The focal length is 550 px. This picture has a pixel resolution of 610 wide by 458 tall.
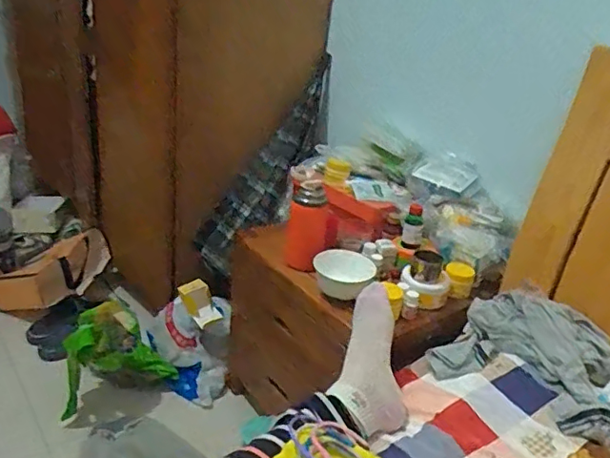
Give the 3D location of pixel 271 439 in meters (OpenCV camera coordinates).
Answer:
(-0.044, 0.269, 0.698)

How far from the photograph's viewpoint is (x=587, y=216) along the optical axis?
1.05 metres

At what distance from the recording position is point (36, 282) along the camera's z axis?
1760 millimetres

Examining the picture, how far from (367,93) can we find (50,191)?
1.64m

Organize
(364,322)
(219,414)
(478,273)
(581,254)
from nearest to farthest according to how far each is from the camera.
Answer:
(364,322) < (581,254) < (478,273) < (219,414)

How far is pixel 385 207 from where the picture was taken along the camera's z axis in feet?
4.22

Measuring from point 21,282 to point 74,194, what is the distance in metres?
0.88

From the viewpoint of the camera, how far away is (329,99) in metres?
1.61

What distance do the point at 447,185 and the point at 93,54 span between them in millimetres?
1045

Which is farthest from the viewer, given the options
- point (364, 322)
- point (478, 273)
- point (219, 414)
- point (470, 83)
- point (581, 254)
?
point (219, 414)

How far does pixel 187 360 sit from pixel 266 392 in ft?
0.79

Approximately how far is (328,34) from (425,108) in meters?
0.37

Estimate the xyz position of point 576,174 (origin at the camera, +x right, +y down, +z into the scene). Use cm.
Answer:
(50.7, -10.3, 105.8)

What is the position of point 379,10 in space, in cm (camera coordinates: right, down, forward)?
(20.0, -58.6, 148.6)

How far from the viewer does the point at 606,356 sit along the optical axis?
3.085 ft

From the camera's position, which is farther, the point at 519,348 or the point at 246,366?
the point at 246,366

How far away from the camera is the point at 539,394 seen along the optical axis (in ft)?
3.01

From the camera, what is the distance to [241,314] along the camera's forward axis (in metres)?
1.48

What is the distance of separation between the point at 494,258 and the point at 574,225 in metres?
0.17

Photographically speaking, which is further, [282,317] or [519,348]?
[282,317]

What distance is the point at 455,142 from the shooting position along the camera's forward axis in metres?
1.37

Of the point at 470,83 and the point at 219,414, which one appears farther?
the point at 219,414

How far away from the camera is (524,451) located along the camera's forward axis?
2.710 feet
